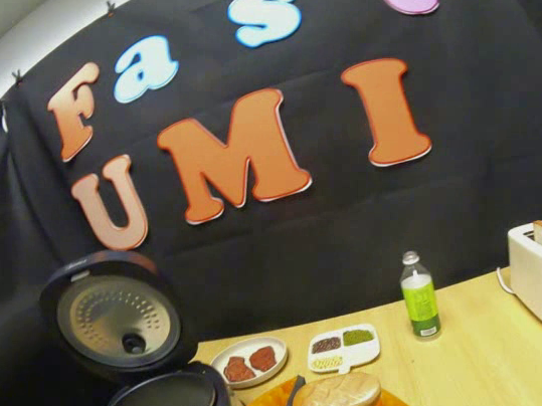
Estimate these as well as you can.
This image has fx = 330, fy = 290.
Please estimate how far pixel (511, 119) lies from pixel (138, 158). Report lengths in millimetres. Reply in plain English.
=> Taking depth into account, pixel (511, 119) and pixel (138, 158) are 1073 mm apart.
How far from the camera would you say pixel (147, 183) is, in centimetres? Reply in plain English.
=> The camera is separated from pixel (147, 183) by 92.1 cm.
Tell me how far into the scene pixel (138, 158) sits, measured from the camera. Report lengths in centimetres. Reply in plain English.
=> Pixel (138, 158) sits 91.7 cm from the camera.
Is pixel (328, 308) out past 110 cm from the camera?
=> nope
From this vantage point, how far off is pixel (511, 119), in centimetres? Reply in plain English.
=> The camera is separated from pixel (511, 119) by 66.6 cm.
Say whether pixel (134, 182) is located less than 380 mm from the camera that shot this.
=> nope
